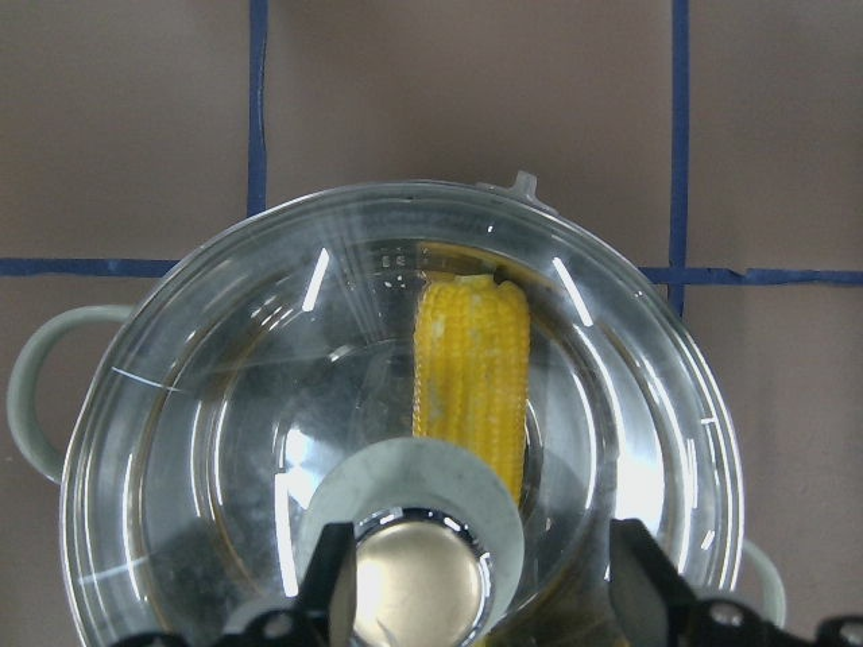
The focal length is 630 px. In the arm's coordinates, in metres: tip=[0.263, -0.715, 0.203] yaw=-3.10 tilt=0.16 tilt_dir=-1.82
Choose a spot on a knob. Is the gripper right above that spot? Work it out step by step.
Knob: at (418, 578)
Going straight down, the gripper lands at: (478, 545)
Error right in the picture ~ -0.015 m
Error up in the picture ~ -0.007 m
Picture right, in the arm's axes = (cos(yaw), sin(yaw)) = (cos(-3.10), sin(-3.10)) = (-0.999, -0.042)
Picture up, in the arm's axes = (-sin(yaw), cos(yaw)) = (0.042, -0.999)
Move = error right * picture right + error up * picture up = -0.015 * (-0.999, -0.042) + (-0.007) * (0.042, -0.999) = (0.015, 0.008) m
Target = tip + move = (0.263, -0.715) + (0.015, 0.008) = (0.278, -0.707) m
Distance to move = sqrt(0.015**2 + 0.008**2) = 0.017 m
Lined up (within 0.02 m)? 0.017 < 0.02, so yes
